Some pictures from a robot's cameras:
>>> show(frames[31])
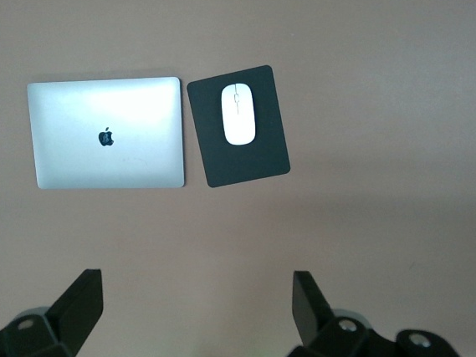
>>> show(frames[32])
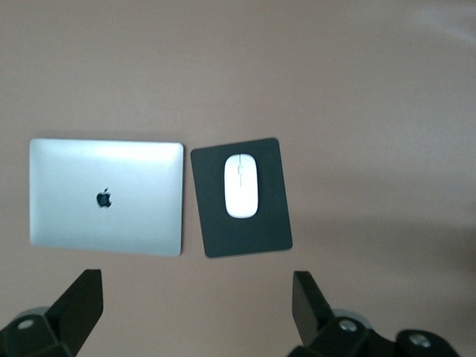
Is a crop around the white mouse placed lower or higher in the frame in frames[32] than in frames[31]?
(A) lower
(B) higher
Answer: A
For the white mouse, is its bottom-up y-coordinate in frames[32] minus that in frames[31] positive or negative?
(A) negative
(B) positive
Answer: A
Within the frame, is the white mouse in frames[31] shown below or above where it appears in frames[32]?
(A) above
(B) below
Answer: A
